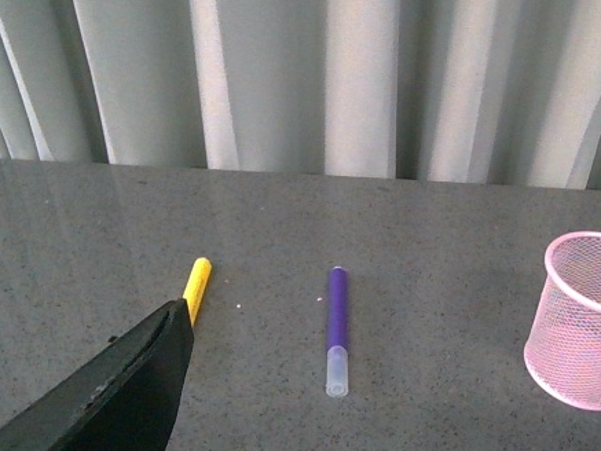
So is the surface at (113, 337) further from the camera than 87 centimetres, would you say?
no
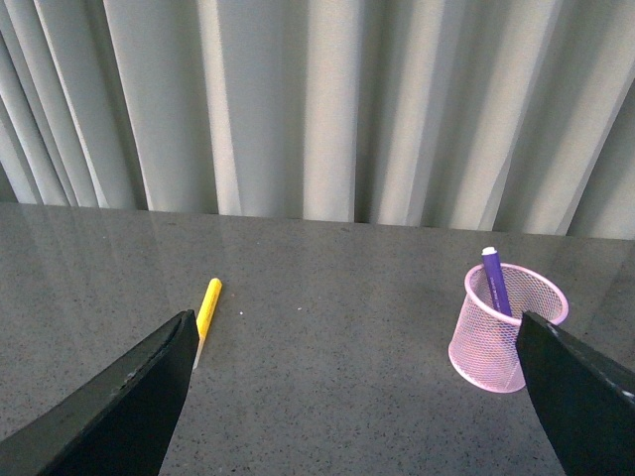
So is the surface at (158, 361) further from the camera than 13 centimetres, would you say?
no
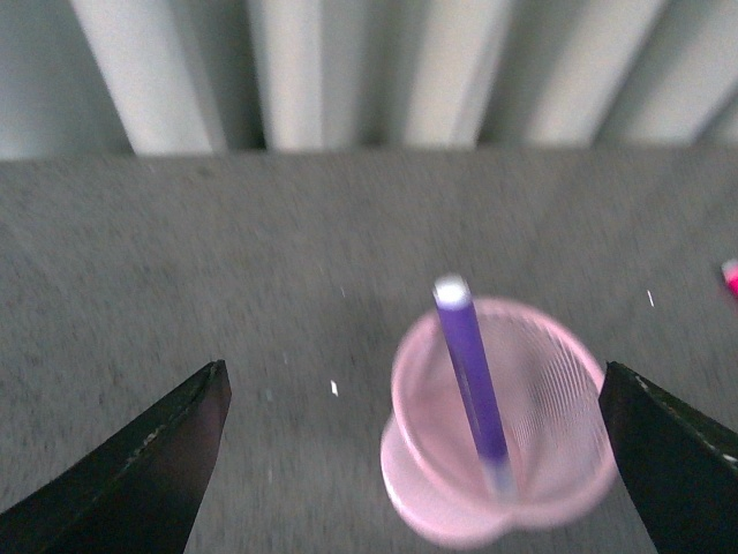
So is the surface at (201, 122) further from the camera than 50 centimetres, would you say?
no
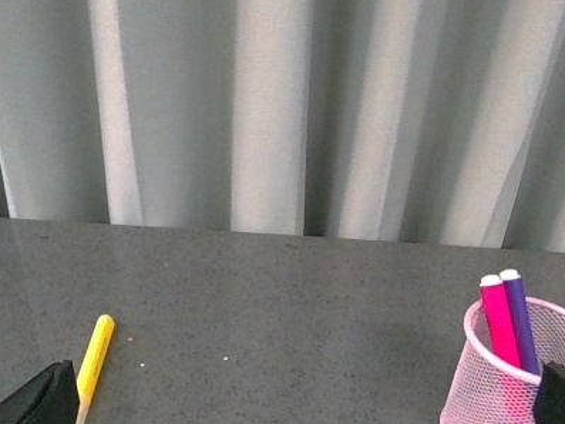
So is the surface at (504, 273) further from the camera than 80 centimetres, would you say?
no
